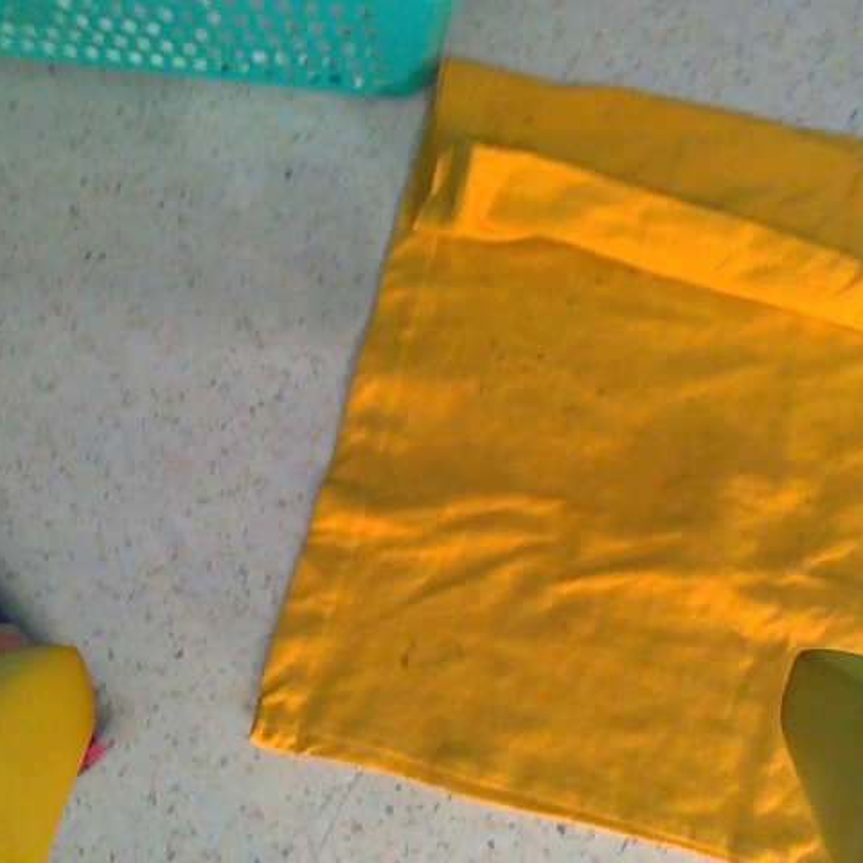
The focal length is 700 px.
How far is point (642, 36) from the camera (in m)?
0.342
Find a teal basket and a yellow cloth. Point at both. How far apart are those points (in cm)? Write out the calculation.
Teal basket: pixel (353, 45), depth ≈ 29.1 cm
Yellow cloth: pixel (667, 444), depth ≈ 29.5 cm
Gap in the image plane ≈ 21.3 cm
Depth gap = 29.5 − 29.1 = 0.4 cm
Distance = √(gap in the image plane² + depth gap²) = √(21.3² + 0.4²) = 21.3 cm
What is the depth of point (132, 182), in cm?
33.2
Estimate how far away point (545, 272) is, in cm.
31.4
